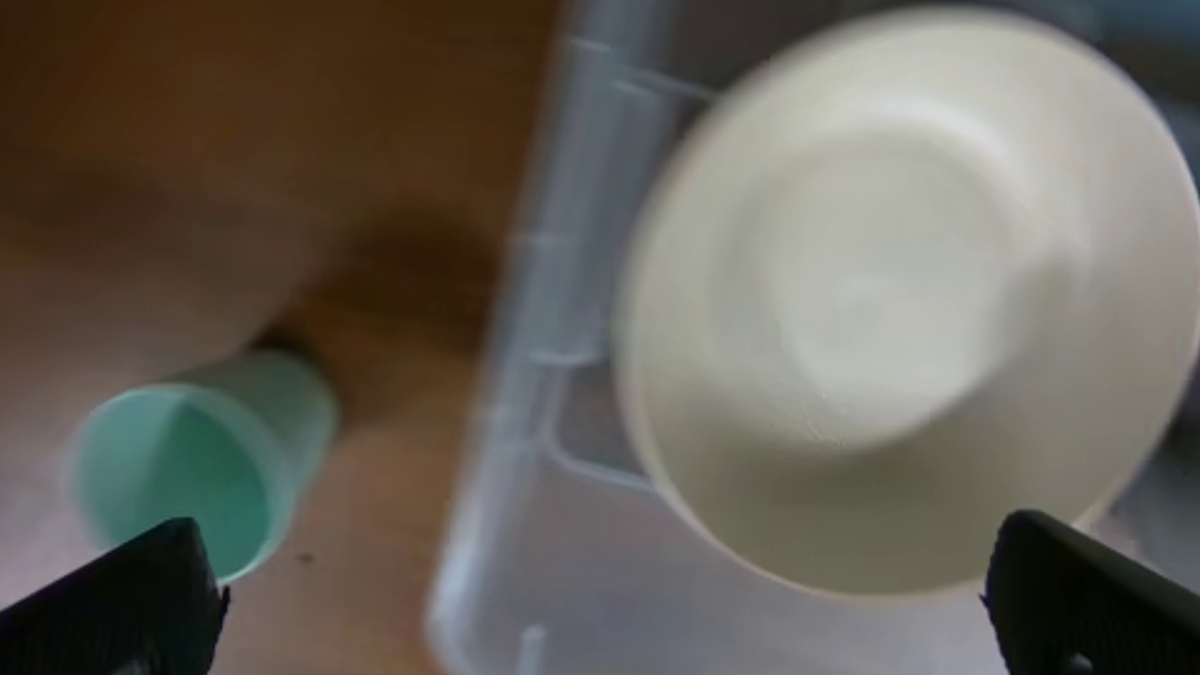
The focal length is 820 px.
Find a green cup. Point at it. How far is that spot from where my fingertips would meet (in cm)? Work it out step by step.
Where the fingertips would meet: at (606, 559), depth ≈ 9.5 cm
Green cup: at (201, 446), depth ≈ 31.9 cm
Ahead = object depth - fingertip depth = 31.9 - 9.5 = 22.4 cm
Right of the fingertips ≈ -16.2 cm
Down from the fingertips ≈ 3.5 cm
Straight-line distance = √(ahead² + right² + down²) = √(22.4² + (-16.2)² + 3.5²) = 27.9 cm
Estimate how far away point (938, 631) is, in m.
0.375
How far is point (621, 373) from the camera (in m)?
0.269
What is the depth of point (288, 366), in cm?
35.0
